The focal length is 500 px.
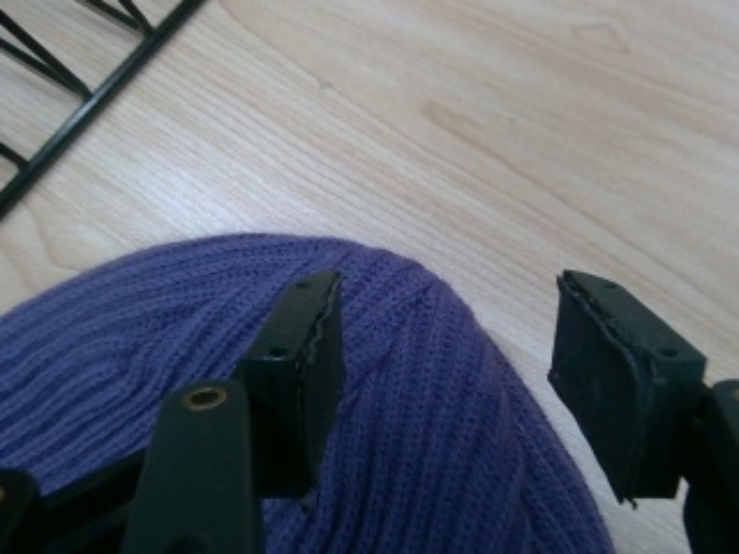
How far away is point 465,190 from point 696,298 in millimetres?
77

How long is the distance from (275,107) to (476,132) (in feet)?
0.23

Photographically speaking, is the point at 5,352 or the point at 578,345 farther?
the point at 5,352

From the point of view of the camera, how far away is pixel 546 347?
0.14 metres

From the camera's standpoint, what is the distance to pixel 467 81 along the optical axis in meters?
0.17

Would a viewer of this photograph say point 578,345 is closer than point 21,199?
Yes

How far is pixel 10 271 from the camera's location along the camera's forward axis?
163mm

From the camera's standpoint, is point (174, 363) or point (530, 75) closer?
point (174, 363)

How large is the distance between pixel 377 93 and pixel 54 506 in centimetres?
14.8

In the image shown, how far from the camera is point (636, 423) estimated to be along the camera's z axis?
6.9 cm

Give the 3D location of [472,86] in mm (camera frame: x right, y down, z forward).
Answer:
(36, -66, 170)

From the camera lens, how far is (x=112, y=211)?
0.546 feet

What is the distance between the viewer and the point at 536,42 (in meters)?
0.17

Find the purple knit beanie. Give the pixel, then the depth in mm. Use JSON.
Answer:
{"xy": [148, 338], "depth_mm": 137}

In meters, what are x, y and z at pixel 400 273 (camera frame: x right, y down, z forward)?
(0.009, -0.001, 0.142)

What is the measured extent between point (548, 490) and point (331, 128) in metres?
0.13

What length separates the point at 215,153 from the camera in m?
0.17

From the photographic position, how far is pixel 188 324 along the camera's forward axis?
0.14 meters
